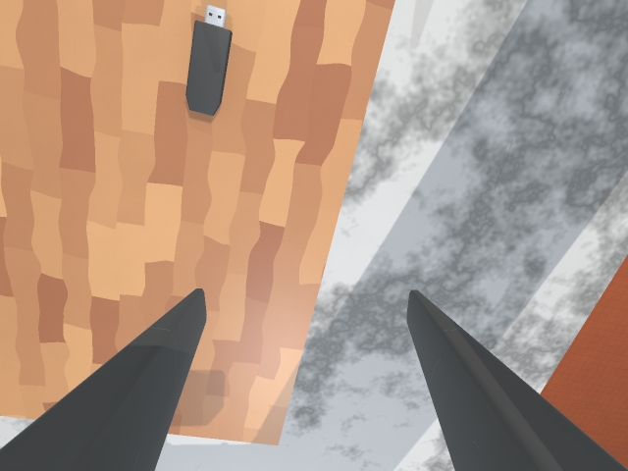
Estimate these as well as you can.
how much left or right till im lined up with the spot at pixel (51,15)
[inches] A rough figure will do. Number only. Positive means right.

-4

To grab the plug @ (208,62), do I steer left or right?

left

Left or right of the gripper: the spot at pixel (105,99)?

left

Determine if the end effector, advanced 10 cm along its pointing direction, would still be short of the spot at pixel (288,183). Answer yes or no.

No

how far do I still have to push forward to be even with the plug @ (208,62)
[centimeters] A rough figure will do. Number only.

7

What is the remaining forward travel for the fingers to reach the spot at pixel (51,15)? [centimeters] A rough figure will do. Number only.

7

